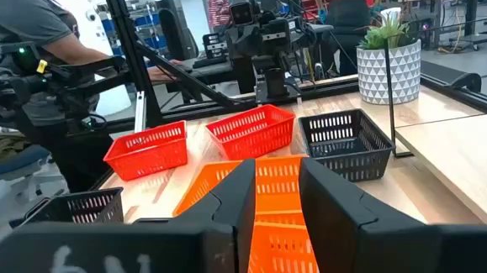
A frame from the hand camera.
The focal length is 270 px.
In reality, the red basket near (146, 152) is 14.6 centimeters wide.
Between the black basket near (346, 143) and the orange basket near (281, 248), the one lying at greater depth is the black basket.
Measured from the camera, the red basket near (146, 152) is 51.0 centimeters away.
